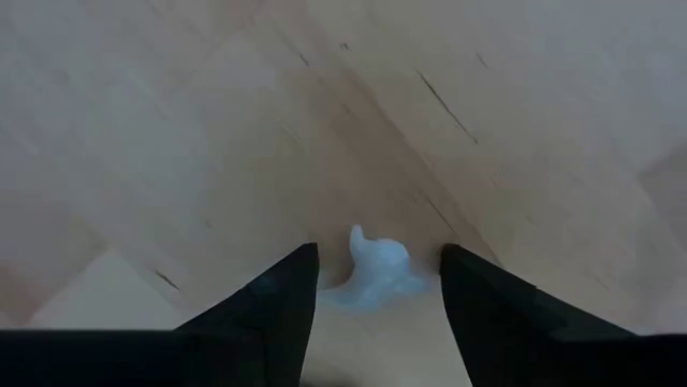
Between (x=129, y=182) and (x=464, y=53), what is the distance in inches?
3.95

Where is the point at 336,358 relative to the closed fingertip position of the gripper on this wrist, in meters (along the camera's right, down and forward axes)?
(-0.014, 0.035, 0.005)

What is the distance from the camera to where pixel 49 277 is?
11.0cm

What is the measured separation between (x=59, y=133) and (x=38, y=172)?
14 millimetres

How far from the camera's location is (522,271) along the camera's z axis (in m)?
0.104

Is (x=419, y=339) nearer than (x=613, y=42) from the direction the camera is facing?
No

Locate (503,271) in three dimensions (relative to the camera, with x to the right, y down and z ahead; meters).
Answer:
(0.037, 0.018, 0.082)

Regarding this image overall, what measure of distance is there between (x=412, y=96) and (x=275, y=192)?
47 mm

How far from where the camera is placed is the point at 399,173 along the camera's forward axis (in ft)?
0.323

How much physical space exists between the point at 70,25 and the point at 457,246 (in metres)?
0.121

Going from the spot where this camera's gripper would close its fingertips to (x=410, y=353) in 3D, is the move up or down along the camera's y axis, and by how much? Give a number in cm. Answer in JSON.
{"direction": "down", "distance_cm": 3.2}

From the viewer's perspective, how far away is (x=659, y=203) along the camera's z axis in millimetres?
98

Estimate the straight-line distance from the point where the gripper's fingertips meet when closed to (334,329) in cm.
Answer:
2.8

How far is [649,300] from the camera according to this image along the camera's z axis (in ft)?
0.346

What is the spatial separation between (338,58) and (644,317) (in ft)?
0.395

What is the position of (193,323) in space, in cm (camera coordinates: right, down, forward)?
(-2.7, 2.2, 6.1)

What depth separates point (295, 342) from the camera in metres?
0.075

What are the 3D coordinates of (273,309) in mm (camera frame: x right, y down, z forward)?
(-14, 21, 64)

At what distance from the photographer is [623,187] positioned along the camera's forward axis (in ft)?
0.319

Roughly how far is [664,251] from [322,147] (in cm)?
10.4

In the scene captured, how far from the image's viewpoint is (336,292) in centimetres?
10.8

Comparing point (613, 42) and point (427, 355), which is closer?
point (613, 42)

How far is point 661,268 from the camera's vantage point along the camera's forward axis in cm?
10.3

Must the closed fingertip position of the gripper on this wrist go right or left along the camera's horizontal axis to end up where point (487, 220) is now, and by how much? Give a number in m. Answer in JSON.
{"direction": "right", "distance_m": 0.030}
